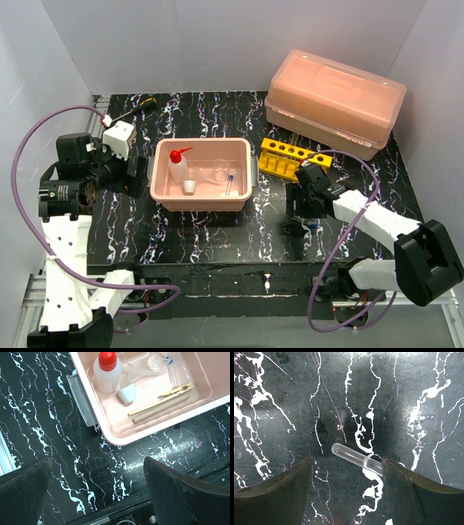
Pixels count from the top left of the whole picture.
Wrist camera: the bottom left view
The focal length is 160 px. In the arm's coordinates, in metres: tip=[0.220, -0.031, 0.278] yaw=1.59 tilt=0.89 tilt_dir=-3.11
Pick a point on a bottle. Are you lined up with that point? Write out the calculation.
Bottle: at (107, 371)
Spot straight below the gripper: (100, 447)
Offset right in the image ≈ 0.015 m
Offset up in the image ≈ 0.152 m
Image right, in the arm's axes = (cos(yaw), sin(yaw)) = (cos(1.59), sin(1.59)) = (-0.019, 1.000)
Image up, in the arm's axes = (-sin(yaw), cos(yaw)) = (-1.000, -0.019)
Move = offset right × image right + offset up × image up = 0.015 × (-0.019, 1.000) + 0.152 × (-1.000, -0.019) = (-0.152, 0.012) m
New position = tip + move = (0.220, -0.031) + (-0.152, 0.012) = (0.068, -0.019) m
Distance to move = √((-0.152)² + 0.012²) = 0.152 m
Lined up (within 0.02 m)? 0.152 ≥ 0.02, so no
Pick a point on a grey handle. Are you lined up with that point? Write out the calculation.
Grey handle: at (81, 400)
Spot straight below the gripper: (100, 447)
Offset right in the image ≈ -0.034 m
Offset up in the image ≈ 0.092 m
Image right, in the arm's axes = (cos(yaw), sin(yaw)) = (cos(1.59), sin(1.59)) = (-0.019, 1.000)
Image up, in the arm's axes = (-sin(yaw), cos(yaw)) = (-1.000, -0.019)
Move = offset right × image right + offset up × image up = -0.034 × (-0.019, 1.000) + 0.092 × (-1.000, -0.019) = (-0.091, -0.036) m
New position = tip + move = (0.220, -0.031) + (-0.091, -0.036) = (0.129, -0.067) m
Distance to move = √((-0.091)² + (-0.036)²) = 0.098 m
Lined up (within 0.02 m)? 0.098 ≥ 0.02, so no
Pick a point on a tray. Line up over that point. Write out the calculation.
Tray: at (165, 424)
Spot straight below the gripper: (100, 447)
Offset right in the image ≈ 0.112 m
Offset up in the image ≈ 0.046 m
Image right, in the arm's axes = (cos(yaw), sin(yaw)) = (cos(1.59), sin(1.59)) = (-0.019, 1.000)
Image up, in the arm's axes = (-sin(yaw), cos(yaw)) = (-1.000, -0.019)
Move = offset right × image right + offset up × image up = 0.112 × (-0.019, 1.000) + 0.046 × (-1.000, -0.019) = (-0.048, 0.111) m
New position = tip + move = (0.220, -0.031) + (-0.048, 0.111) = (0.172, 0.080) m
Distance to move = √((-0.048)² + 0.111²) = 0.121 m
Lined up already (within 0.02 m)? 0.121 ≥ 0.02, so no
